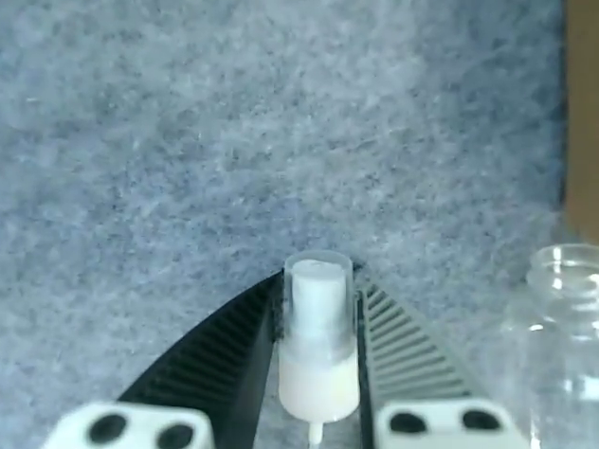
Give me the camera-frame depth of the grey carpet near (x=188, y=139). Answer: 10.4 cm from the camera.
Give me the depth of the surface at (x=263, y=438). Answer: 13.9 cm from the camera.
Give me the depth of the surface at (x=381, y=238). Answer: 11.2 cm from the camera.
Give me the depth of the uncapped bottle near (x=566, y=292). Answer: 11.5 cm from the camera.
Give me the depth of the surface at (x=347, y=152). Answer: 10.4 cm from the camera.
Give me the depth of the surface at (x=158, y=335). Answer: 12.6 cm from the camera.
